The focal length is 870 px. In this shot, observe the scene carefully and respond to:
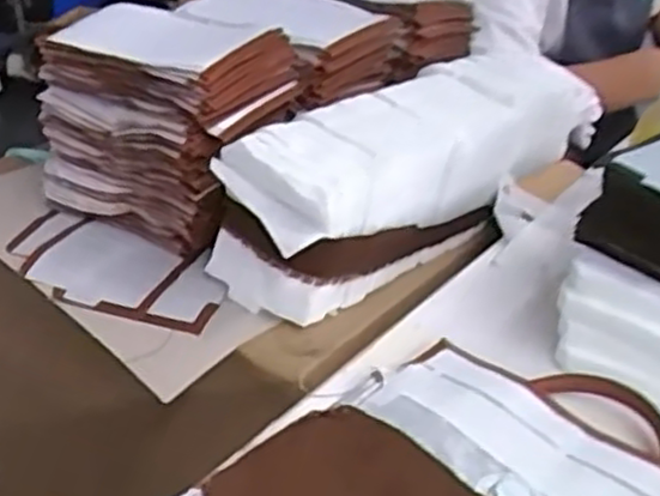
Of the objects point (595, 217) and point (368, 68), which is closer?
point (595, 217)

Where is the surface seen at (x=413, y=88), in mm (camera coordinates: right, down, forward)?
(73, -139, 762)

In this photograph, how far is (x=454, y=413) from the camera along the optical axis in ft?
1.809

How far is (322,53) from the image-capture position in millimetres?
766

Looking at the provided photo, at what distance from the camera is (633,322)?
0.571 m

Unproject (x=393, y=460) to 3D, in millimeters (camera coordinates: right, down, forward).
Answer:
(37, 123, 505)

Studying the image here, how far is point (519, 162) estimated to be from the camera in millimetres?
811

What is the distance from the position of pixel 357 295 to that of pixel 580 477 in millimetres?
245

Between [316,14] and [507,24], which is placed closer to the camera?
[316,14]

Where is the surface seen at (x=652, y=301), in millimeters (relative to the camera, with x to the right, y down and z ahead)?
(204, 34, 565)

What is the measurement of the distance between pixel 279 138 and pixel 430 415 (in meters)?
0.248

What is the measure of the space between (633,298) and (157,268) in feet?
1.225

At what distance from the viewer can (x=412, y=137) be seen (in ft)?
2.259

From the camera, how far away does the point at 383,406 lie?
21.74 inches

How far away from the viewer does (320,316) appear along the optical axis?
679 mm

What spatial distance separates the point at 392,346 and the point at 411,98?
0.236m

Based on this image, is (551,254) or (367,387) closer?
(367,387)

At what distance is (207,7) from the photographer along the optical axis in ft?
3.056

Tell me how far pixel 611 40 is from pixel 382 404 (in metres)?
0.810

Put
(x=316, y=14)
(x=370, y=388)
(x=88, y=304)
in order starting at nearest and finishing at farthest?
(x=370, y=388) → (x=88, y=304) → (x=316, y=14)

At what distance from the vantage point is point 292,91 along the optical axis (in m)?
0.764

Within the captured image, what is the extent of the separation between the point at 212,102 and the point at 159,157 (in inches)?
2.99

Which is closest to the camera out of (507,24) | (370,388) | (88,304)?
(370,388)
